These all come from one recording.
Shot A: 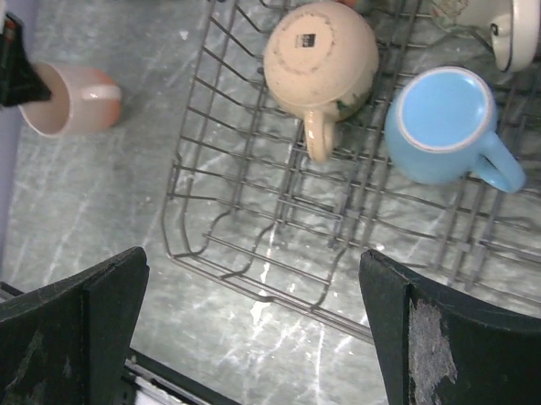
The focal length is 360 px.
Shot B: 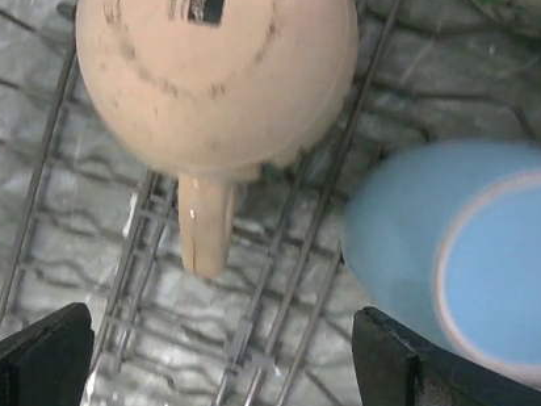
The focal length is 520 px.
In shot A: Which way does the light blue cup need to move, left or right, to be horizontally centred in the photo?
left
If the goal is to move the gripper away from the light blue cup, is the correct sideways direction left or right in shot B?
left
